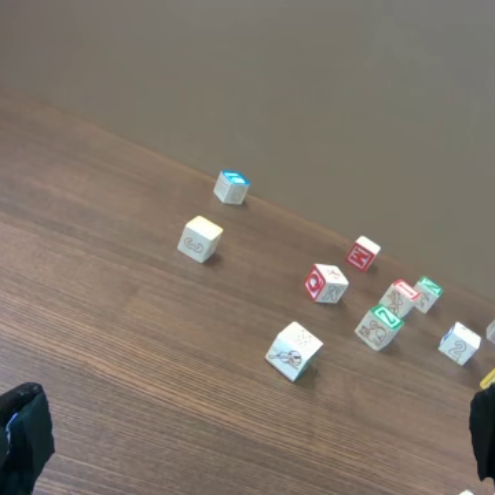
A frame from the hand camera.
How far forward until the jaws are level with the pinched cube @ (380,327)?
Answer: approximately 28.3 cm
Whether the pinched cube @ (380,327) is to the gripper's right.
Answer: yes
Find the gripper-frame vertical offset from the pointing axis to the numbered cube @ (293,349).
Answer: 15.0 cm down
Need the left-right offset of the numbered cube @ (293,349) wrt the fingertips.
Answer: 1.8 cm right
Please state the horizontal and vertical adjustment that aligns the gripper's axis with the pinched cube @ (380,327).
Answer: 10.7 cm right, then 18.7 cm down
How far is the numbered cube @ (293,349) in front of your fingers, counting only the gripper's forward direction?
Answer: approximately 20.4 cm
